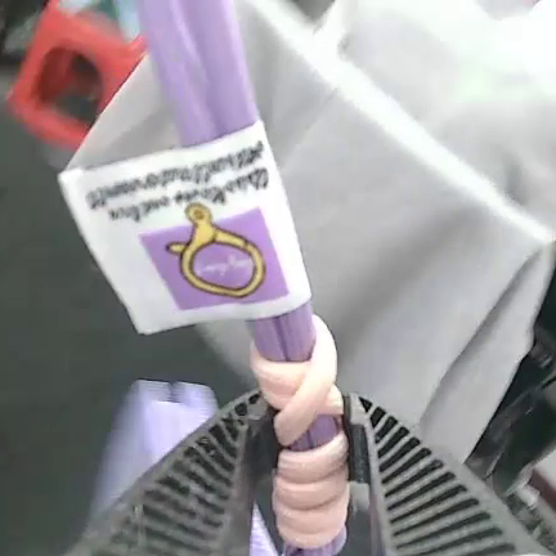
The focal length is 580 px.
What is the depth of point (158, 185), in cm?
9.1
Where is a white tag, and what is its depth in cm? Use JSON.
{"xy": [187, 228], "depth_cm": 9.4}
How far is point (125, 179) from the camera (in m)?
0.09
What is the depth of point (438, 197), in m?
0.50
